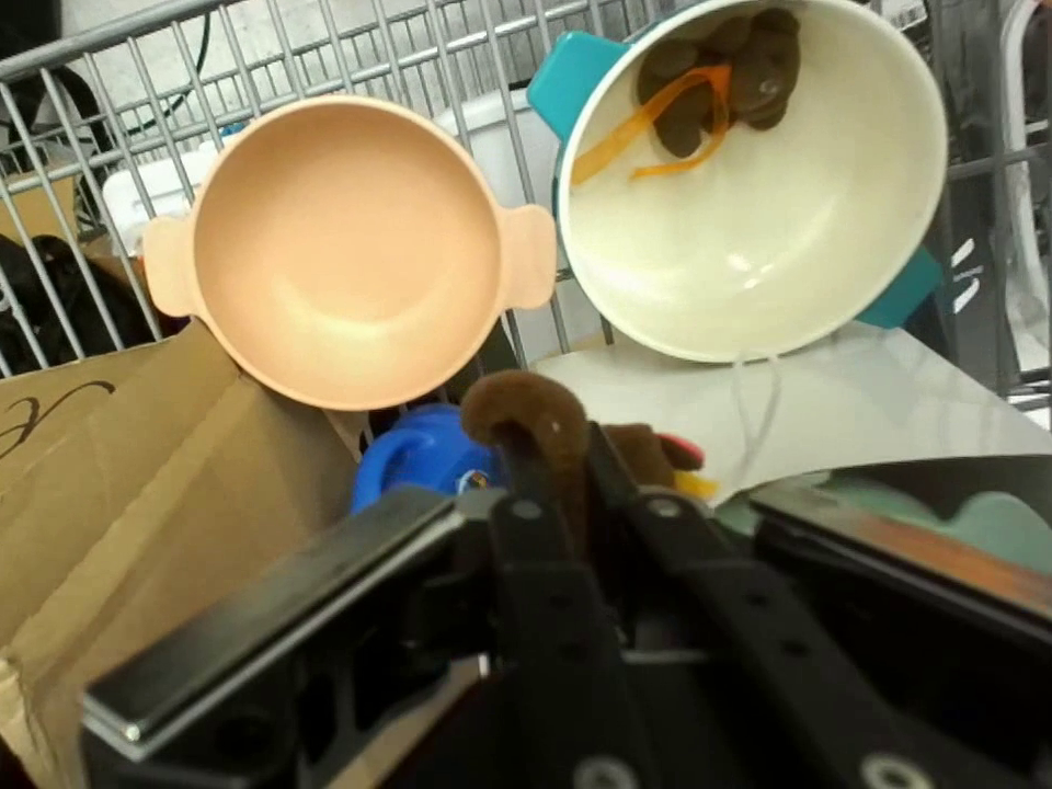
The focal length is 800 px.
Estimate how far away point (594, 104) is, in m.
0.258
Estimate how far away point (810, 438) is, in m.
0.250
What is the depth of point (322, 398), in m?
0.324
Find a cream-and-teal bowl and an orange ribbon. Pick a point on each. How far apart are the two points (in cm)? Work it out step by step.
Cream-and-teal bowl: at (757, 241), depth: about 31.8 cm
Orange ribbon: at (631, 134), depth: about 29.7 cm
Gap in the image plane: about 6.6 cm
Depth gap = 31.8 - 29.7 = 2.1 cm
Distance = sqrt(gap in the image plane^2 + depth gap^2) = sqrt(6.6^2 + 2.1^2) = 6.9 cm
